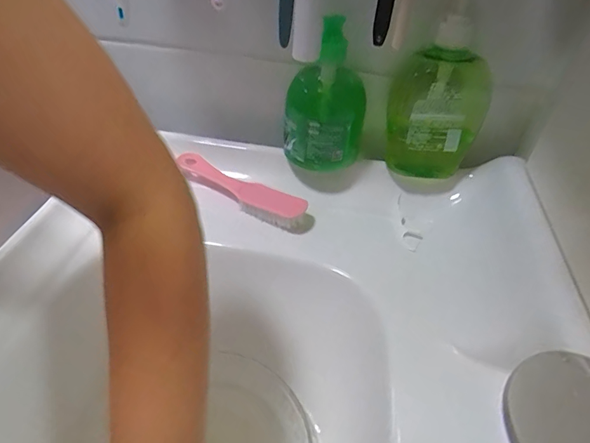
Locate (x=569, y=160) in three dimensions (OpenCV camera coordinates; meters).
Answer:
(0.306, -0.069, 0.494)

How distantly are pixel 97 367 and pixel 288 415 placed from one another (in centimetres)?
18.5

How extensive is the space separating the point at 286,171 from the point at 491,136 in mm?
254

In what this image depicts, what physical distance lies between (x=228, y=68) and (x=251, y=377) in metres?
0.365

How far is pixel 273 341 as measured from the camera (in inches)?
16.16

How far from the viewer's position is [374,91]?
506 mm

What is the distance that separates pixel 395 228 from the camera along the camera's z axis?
1.542ft

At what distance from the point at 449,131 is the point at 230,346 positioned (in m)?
0.309

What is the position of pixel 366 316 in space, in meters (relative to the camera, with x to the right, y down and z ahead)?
(0.067, 0.088, 0.408)

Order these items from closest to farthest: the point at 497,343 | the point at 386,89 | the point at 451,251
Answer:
the point at 497,343 < the point at 451,251 < the point at 386,89

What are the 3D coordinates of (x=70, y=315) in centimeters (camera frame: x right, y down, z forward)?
(-21.3, 8.9, 40.5)

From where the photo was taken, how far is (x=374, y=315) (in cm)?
40.4

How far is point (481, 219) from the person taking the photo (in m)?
0.434

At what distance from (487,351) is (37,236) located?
401 mm

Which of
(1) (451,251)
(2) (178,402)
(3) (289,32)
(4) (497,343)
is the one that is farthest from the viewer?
(1) (451,251)

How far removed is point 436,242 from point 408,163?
0.096 meters

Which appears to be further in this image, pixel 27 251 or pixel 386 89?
pixel 386 89

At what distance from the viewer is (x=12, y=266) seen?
15.34 inches

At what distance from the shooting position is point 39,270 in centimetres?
39.9

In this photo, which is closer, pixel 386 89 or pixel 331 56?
pixel 331 56

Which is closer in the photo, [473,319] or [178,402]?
[178,402]

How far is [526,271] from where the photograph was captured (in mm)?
370

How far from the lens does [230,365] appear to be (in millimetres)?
416
